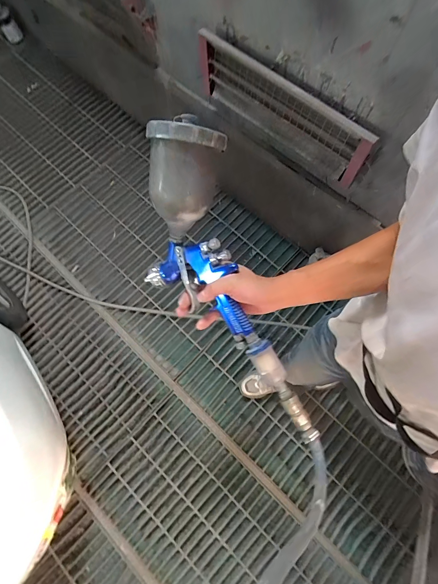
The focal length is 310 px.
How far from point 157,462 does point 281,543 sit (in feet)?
1.869

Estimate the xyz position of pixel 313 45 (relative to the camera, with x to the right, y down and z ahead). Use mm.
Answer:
(236, -613, 759)

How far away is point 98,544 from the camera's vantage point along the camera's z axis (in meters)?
1.182

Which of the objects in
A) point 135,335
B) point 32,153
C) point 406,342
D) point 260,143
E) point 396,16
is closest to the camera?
point 406,342

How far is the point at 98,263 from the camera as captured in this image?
1485mm

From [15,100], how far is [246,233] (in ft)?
4.792

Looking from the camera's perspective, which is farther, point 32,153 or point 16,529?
point 32,153

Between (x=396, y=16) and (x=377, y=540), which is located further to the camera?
(x=377, y=540)

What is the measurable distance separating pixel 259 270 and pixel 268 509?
1.004 metres

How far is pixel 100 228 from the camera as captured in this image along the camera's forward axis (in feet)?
5.012

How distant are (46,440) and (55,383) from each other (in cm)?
38.0

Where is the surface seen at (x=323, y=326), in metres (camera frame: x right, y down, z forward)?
(0.231, 0.077, 0.675)

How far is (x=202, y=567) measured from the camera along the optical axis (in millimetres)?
1171

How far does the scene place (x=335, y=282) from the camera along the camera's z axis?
1.433 ft

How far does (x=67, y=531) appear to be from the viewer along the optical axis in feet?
3.900

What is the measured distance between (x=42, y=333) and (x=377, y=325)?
1414 mm

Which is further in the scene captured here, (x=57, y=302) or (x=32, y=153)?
(x=32, y=153)

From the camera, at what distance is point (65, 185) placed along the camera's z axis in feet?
5.190

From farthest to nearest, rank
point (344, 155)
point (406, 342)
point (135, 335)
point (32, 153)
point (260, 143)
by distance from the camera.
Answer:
point (32, 153)
point (135, 335)
point (260, 143)
point (344, 155)
point (406, 342)

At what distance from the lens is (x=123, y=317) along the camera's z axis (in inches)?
55.82

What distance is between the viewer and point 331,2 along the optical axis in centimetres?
66.2

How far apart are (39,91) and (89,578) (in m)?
2.250

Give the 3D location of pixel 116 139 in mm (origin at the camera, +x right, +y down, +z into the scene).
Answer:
(-541, -807, 1614)
